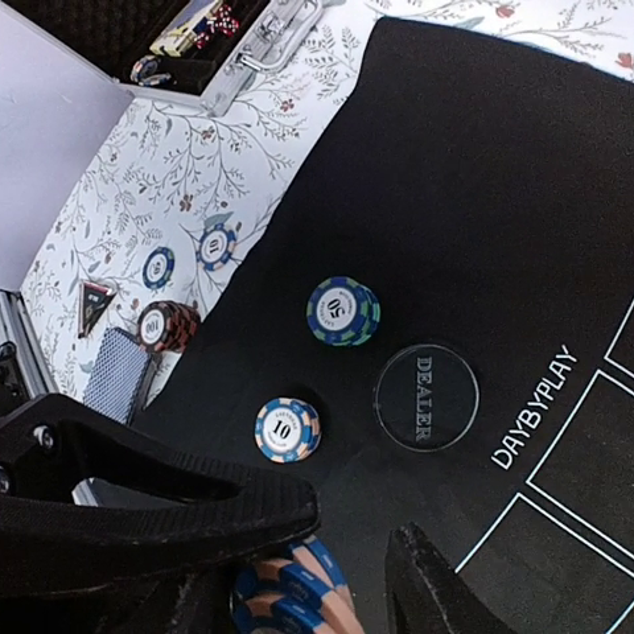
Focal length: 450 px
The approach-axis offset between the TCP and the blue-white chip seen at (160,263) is 31 cm.
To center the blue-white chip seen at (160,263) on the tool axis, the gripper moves 13 cm to the left and 4 cm down.
